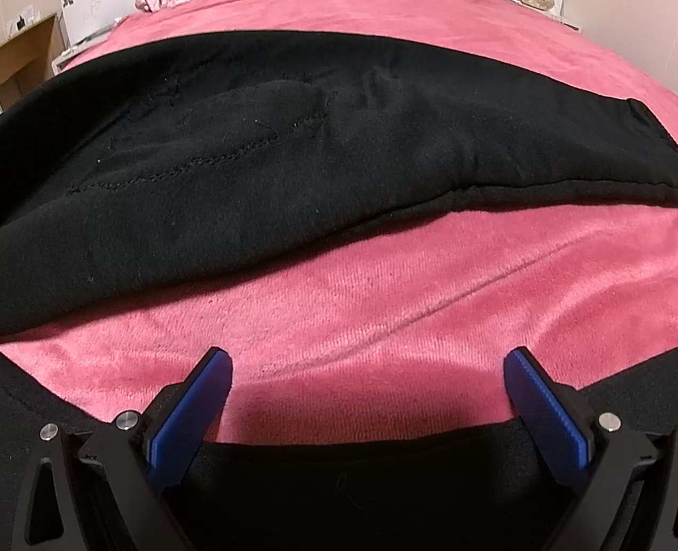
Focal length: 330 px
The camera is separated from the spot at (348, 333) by 0.106 metres.
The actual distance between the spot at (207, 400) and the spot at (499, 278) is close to 0.111 metres.
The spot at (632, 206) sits 0.140 metres from the camera.
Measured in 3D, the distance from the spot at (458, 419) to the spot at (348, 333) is 0.046 metres.
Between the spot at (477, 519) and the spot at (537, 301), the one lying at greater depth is the spot at (537, 301).
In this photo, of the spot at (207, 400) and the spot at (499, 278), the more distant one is the spot at (499, 278).
